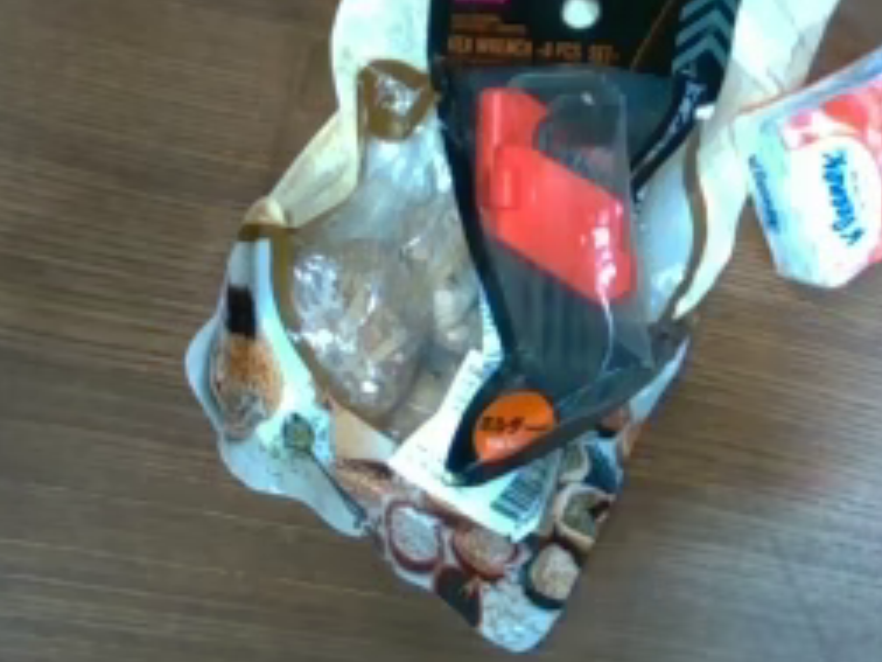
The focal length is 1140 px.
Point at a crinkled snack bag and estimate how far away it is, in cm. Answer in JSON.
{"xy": [351, 348], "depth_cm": 28.9}
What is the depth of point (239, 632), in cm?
31.1
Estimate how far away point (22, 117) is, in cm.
30.3
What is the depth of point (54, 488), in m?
0.301
